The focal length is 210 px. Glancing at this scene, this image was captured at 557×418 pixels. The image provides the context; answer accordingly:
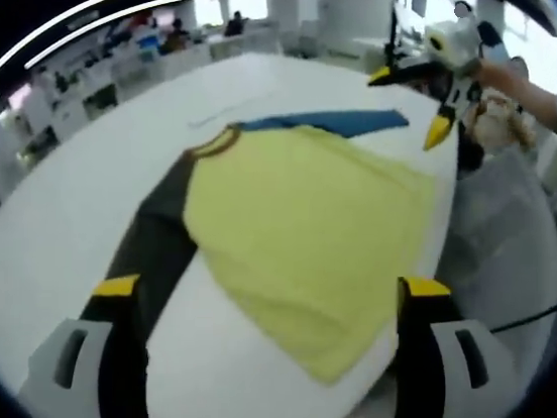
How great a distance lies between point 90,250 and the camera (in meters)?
0.256

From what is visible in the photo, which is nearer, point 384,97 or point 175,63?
point 384,97

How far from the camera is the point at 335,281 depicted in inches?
9.31

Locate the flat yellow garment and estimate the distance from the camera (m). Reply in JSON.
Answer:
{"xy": [311, 226], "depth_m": 0.286}

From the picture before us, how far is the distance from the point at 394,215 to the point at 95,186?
1.964 ft

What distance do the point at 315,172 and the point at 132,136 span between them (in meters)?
0.509

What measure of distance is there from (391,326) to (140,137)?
65.6cm

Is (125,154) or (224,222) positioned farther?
(125,154)

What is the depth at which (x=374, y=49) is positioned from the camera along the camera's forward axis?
5.281ft

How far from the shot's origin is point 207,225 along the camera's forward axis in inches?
11.17

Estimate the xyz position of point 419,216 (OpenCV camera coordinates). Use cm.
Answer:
(22.2, 1.7, 28.6)

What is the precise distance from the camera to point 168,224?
294mm

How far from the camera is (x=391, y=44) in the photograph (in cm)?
69.8

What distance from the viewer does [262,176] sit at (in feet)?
1.145

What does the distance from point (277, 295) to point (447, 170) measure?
423mm

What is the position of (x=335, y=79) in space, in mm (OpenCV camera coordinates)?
(220, -477, 675)

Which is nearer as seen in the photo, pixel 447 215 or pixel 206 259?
pixel 206 259

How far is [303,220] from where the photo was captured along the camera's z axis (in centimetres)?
29.3
